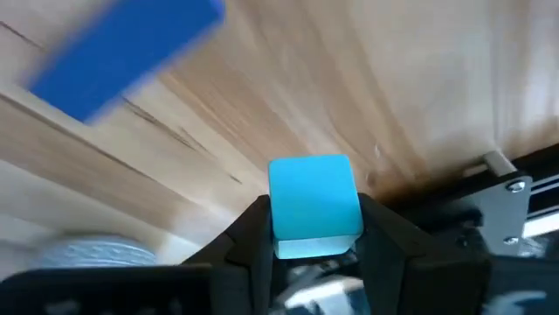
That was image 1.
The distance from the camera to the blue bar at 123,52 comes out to 10.6 cm.
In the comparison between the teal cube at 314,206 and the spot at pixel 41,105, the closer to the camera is the teal cube at 314,206.
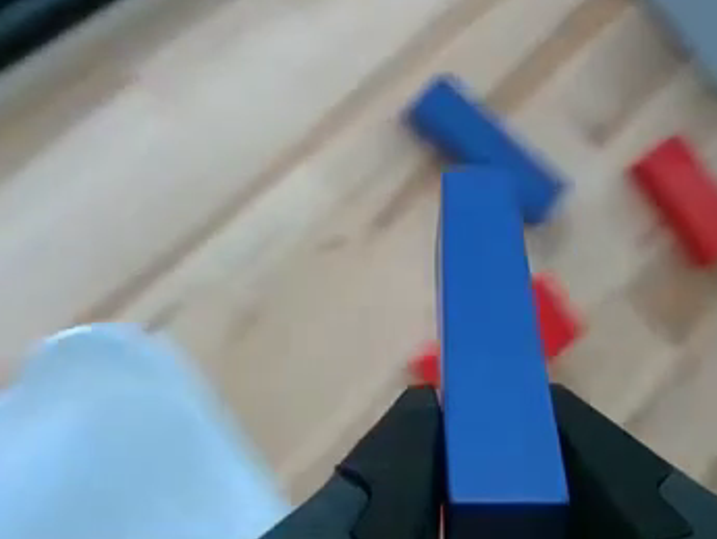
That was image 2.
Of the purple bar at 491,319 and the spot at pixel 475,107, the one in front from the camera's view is the purple bar at 491,319.
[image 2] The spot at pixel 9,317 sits 24.9 cm from the camera.
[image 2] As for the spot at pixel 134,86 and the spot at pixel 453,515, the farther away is the spot at pixel 134,86.
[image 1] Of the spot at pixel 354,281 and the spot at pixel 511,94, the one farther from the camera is the spot at pixel 354,281.
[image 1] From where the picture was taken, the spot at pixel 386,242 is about 7.0 cm away.
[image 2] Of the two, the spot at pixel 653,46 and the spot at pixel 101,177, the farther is the spot at pixel 653,46.
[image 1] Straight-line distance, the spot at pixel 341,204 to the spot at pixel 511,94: 13.9 cm.
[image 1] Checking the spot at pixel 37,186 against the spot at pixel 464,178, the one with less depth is the spot at pixel 37,186.
